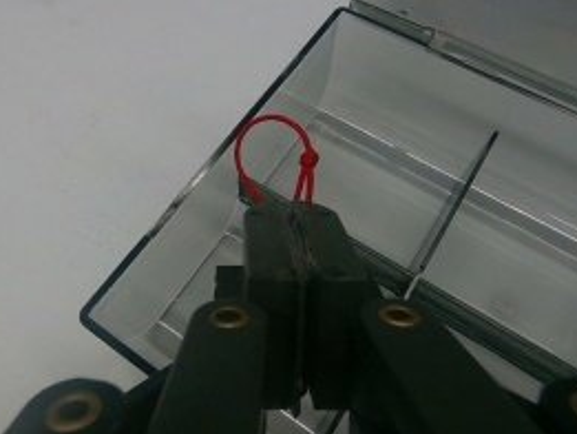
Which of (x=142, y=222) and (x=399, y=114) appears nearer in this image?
(x=142, y=222)

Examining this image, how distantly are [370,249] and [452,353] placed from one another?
0.099 m

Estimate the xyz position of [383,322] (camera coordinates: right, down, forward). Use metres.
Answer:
(0.013, 0.015, 0.070)

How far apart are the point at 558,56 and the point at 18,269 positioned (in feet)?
0.755

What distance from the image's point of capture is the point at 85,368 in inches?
5.67

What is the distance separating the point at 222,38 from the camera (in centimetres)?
20.9

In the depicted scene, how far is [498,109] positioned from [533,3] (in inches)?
3.76

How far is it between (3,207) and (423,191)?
0.501ft

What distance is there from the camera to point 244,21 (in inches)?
8.45

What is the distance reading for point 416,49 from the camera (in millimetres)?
158

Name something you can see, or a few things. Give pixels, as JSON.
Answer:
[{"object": "clear smoky plastic box", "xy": [394, 122]}]

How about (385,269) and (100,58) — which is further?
(100,58)

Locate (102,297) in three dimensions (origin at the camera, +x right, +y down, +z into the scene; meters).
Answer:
(-0.043, 0.019, 0.108)

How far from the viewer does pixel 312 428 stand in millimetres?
138

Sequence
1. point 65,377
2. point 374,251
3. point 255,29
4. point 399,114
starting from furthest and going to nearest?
point 255,29, point 399,114, point 374,251, point 65,377

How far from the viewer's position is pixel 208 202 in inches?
5.41

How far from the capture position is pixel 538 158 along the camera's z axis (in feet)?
0.595

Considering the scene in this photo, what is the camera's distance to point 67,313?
15.1 cm
